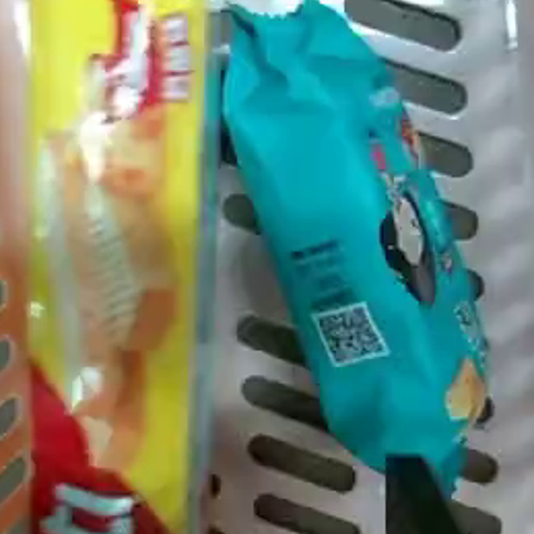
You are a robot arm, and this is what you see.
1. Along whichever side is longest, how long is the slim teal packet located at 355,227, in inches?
4.8
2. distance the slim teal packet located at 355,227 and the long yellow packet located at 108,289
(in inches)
2.6
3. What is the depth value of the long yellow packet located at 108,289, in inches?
5.6
